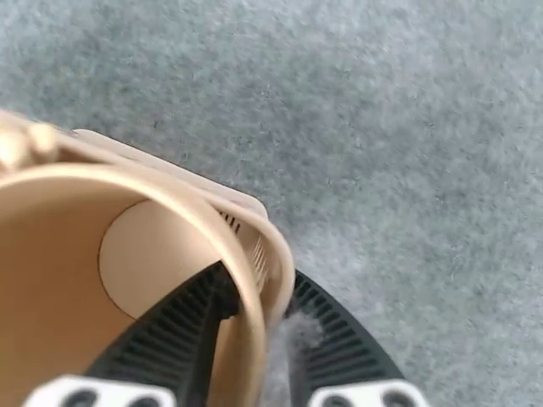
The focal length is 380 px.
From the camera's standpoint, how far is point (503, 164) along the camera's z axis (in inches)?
9.87

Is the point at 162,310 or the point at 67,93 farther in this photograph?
the point at 67,93

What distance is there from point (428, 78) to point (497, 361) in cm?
19.7

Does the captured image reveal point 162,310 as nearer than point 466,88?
Yes

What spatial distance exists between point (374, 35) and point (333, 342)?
207 mm

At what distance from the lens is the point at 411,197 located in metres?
0.250

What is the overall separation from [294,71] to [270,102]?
0.024 meters

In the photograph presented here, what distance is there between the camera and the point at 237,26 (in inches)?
9.31

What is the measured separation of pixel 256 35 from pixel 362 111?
8.1 cm

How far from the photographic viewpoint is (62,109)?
0.785 ft

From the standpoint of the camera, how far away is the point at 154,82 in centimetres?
23.9

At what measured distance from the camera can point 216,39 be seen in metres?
0.237

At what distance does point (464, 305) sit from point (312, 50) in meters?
0.195

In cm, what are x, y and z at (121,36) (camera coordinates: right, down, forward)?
(-8.9, -10.0, 23.6)

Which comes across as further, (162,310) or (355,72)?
(355,72)

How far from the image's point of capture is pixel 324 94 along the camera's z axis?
0.794 feet

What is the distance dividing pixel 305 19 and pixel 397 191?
0.122 metres

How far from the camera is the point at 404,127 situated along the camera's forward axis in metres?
0.245

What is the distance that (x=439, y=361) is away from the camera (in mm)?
263

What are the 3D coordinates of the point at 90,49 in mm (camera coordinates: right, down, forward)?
(-108, -91, 236)

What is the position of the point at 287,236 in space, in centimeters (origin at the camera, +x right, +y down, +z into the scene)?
(1.3, 2.4, 25.0)
